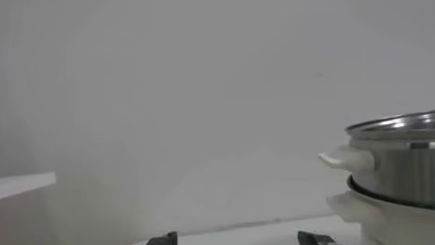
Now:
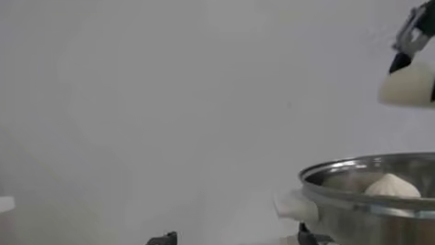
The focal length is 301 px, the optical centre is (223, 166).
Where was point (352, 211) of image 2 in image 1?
[409, 151]
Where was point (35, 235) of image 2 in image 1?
[71, 218]
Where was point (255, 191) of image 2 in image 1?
[285, 165]
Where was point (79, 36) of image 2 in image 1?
[106, 18]
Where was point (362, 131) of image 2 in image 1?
[393, 98]
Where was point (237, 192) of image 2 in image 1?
[267, 167]
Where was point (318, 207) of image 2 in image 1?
[373, 154]
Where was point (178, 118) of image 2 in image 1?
[206, 95]
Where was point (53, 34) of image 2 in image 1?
[80, 18]
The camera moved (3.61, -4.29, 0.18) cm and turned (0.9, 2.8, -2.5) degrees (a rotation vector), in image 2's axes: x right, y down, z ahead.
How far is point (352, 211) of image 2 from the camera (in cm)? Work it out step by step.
Same point in image 1: (409, 151)
Lens distortion: small
With the camera's turn undone = (409, 151) rotated by (-0.9, -2.8, 2.5) degrees = (390, 164)
Disparity in y = 164 - 211 = -47 px
Pixels from centre = 164 - 166 = -2 px
Depth = (focal length * move down - pixels from centre * move ahead) / disparity = (301 * (-4.29) - (-2) * 0.18) / (-47) = (-1291.29 - (-0.36)) / (-47) = -1290.93 / (-47) = 27.5 cm
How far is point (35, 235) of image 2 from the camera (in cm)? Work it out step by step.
Same point in image 1: (71, 218)
Lens distortion: small
With the camera's turn undone = (71, 218) rotated by (-0.9, -2.8, 2.5) degrees = (49, 217)
Disparity in y = 217 - 235 = -18 px
Pixels from centre = 217 - 166 = 51 px
Depth = (focal length * move down - pixels from centre * move ahead) / disparity = (301 * (-4.29) - 51 * 0.18) / (-18) = (-1291.29 - 9.18) / (-18) = -1300.47 / (-18) = 72.2 cm
